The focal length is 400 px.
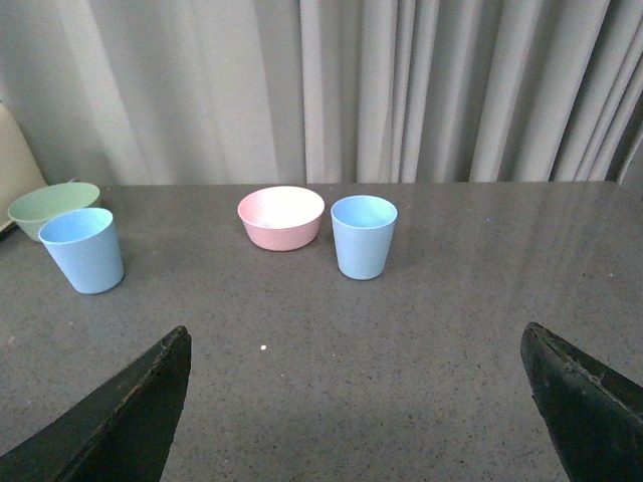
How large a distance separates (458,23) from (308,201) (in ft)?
1.120

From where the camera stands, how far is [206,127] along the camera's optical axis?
693 millimetres

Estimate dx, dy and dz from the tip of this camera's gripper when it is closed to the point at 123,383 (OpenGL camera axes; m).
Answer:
(-0.046, -0.004, 0.024)

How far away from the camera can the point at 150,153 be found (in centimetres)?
70.3

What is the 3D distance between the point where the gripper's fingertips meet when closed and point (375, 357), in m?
0.307

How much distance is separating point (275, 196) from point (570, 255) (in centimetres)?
41.9

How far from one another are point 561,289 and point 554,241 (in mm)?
115

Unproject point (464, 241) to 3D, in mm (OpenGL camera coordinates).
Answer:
(202, 6, -565)

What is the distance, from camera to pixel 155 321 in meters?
0.435

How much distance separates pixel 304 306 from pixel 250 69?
39.1cm

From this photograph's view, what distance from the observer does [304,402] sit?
350 mm

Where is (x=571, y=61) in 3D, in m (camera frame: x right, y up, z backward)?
(0.372, 0.275, -0.591)

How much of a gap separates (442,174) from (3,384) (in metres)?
0.684

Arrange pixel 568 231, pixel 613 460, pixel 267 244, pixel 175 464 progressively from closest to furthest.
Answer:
1. pixel 613 460
2. pixel 175 464
3. pixel 267 244
4. pixel 568 231

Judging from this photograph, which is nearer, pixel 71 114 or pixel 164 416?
pixel 164 416

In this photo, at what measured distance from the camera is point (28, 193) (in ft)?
2.012

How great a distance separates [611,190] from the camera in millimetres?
701

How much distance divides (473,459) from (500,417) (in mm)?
49

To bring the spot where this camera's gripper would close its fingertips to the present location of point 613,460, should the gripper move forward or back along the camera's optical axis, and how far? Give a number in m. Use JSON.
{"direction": "back", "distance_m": 0.028}

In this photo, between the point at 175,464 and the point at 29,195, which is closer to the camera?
the point at 175,464

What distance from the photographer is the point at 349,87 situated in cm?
64.6

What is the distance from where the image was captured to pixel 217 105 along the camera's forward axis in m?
0.660

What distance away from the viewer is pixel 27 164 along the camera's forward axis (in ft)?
2.130

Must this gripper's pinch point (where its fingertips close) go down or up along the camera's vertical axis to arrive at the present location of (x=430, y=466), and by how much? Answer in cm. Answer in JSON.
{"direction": "down", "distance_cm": 14.6}

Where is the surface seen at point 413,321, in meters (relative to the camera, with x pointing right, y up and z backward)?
(0.099, -0.082, -0.432)

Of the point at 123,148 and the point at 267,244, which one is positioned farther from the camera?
the point at 123,148

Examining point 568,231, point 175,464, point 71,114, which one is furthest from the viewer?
point 71,114
